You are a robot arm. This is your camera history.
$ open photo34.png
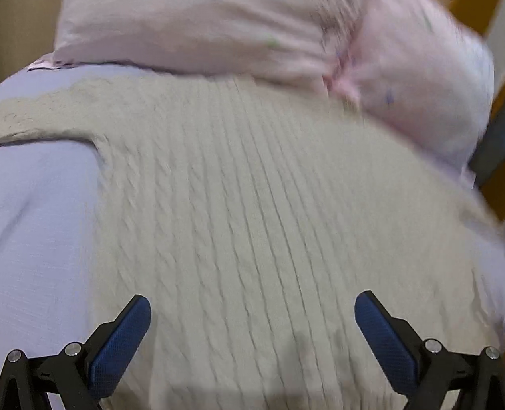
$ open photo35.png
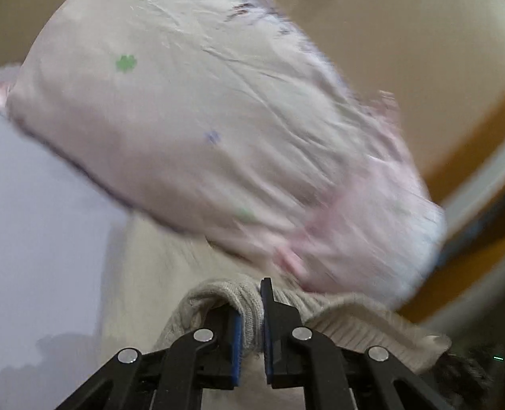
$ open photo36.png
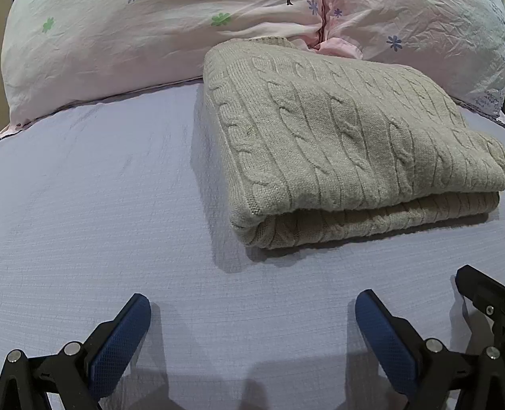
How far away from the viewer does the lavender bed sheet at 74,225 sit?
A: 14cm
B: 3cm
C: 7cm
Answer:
A
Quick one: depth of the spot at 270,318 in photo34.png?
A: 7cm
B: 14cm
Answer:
B
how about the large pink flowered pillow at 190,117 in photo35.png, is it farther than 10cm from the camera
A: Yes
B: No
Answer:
A
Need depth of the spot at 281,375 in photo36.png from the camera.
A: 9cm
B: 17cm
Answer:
A
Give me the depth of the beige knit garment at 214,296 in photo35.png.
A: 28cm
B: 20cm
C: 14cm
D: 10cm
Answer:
D
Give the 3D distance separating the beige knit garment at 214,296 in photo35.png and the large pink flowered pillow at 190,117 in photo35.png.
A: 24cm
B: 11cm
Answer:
A
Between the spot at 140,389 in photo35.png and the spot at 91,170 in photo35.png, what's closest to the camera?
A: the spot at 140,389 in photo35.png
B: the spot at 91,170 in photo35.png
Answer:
A
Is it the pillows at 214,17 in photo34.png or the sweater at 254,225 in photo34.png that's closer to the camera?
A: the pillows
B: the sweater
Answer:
B
